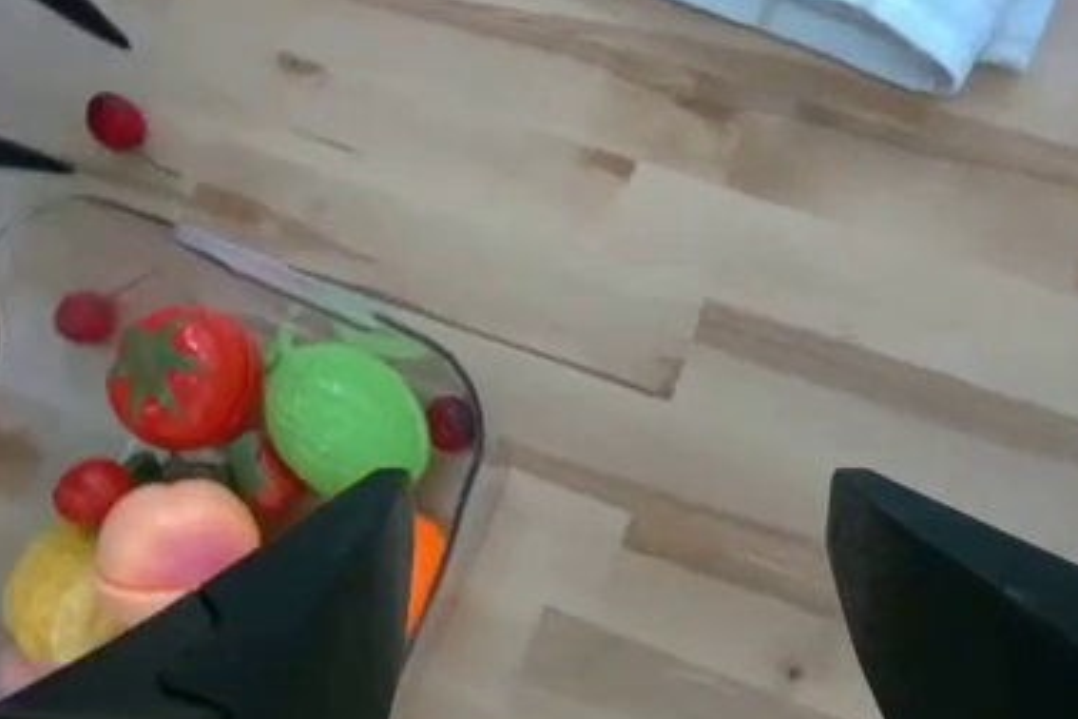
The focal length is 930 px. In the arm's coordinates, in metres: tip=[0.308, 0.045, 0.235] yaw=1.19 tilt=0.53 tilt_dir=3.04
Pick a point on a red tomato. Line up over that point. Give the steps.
Red tomato: pixel (183, 375)
Spot straight below the gripper: (689, 494)
Gap right in the image ≈ -0.174 m
Gap up in the image ≈ 0.041 m
Image right, in the arm's axes = (cos(yaw), sin(yaw)) = (cos(1.19), sin(1.19)) = (0.372, 0.928)
Image up, in the arm's axes = (-sin(yaw), cos(yaw)) = (-0.928, 0.372)
Move = gap right × image right + gap up × image up = -0.174 × (0.372, 0.928) + 0.041 × (-0.928, 0.372) = (-0.103, -0.146) m
Goal = tip + move = (0.308, 0.045) + (-0.103, -0.146) = (0.205, -0.101) m
Length of the move = √((-0.103)² + (-0.146)²) = 0.179 m
Lined up before moving (within 0.02 m)? 0.179 ≥ 0.02, so no
